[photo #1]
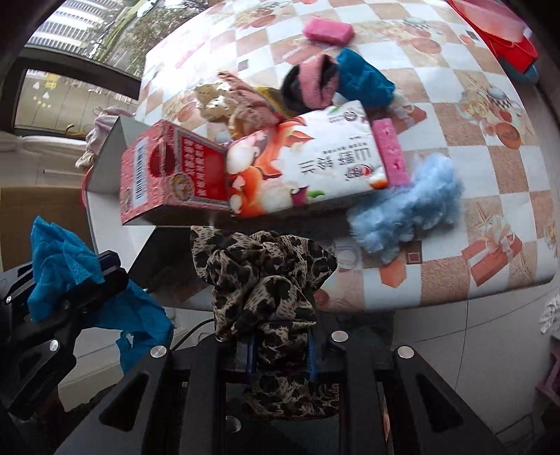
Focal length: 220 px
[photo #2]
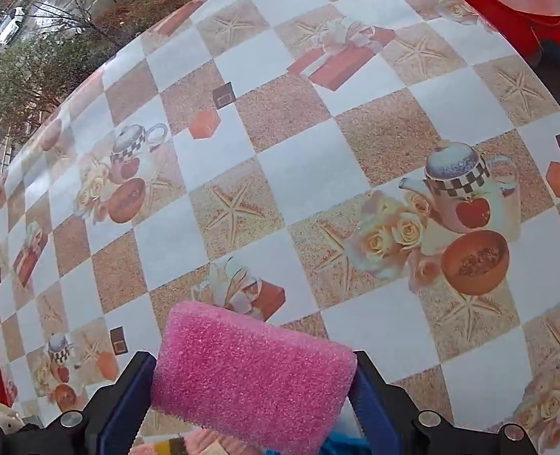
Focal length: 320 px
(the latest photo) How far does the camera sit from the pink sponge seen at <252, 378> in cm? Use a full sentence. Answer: From the look of it, the pink sponge seen at <252, 378> is 9.7 cm from the camera.
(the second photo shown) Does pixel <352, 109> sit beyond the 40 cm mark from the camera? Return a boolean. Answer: false
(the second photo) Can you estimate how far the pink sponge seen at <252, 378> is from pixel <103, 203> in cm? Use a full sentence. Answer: The actual distance between pixel <103, 203> and the pink sponge seen at <252, 378> is close to 26.9 cm.
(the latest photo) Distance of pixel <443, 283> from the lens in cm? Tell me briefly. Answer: In camera coordinates, pixel <443, 283> has a depth of 18.5 cm.
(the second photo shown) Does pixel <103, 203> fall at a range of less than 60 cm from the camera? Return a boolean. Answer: true
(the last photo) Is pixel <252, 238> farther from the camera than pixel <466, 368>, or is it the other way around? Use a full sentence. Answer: Between pixel <252, 238> and pixel <466, 368>, the object deeper in the scene is pixel <252, 238>.
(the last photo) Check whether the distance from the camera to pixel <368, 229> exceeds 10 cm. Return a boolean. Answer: true
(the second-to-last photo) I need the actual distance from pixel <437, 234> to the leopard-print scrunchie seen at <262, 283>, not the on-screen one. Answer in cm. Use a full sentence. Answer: Pixel <437, 234> and the leopard-print scrunchie seen at <262, 283> are 20.8 cm apart.
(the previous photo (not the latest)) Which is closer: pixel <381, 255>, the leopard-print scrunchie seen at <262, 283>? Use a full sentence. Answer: Comparing how far pixel <381, 255> and the leopard-print scrunchie seen at <262, 283> are from the camera, the nearer is the leopard-print scrunchie seen at <262, 283>.
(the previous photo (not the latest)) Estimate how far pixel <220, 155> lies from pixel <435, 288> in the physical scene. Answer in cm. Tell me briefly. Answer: Pixel <435, 288> and pixel <220, 155> are 27.7 cm apart.
